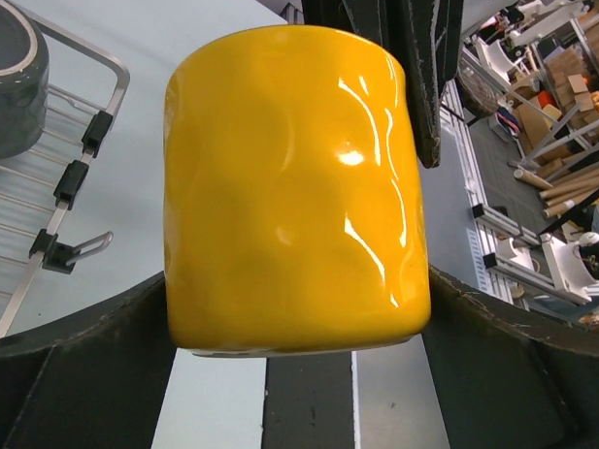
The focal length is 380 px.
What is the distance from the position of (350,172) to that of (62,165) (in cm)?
36.5

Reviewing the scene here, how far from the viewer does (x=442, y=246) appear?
710 mm

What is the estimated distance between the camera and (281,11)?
2.386 feet

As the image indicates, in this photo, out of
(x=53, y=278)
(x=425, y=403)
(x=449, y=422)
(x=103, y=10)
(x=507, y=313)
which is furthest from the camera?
(x=425, y=403)

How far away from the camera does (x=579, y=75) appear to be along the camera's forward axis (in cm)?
382.2

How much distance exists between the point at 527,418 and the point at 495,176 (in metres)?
3.860

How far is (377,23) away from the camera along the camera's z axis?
0.428 feet

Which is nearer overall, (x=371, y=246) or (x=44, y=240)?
(x=371, y=246)

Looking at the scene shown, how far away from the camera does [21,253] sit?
0.315 m

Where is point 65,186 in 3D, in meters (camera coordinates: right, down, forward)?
(-0.172, -0.028, 0.280)

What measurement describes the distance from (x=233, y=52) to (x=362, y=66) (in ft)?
0.112

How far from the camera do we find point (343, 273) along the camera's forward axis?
89mm

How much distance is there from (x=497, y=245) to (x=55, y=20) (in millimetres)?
881

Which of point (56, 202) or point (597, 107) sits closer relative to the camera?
point (56, 202)

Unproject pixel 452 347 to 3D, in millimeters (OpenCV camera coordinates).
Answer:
(42, 34, 104)

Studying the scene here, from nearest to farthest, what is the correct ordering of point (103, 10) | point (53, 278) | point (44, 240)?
point (44, 240) < point (53, 278) < point (103, 10)

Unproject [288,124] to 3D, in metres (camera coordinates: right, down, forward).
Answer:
(-0.003, -0.024, 0.091)

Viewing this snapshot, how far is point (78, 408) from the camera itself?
0.084m

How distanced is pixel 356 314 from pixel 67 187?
270 mm

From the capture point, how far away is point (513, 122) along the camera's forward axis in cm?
409.6

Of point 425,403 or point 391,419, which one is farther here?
point 425,403

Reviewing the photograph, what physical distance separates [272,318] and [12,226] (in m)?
0.331

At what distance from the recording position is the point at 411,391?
51.0 cm
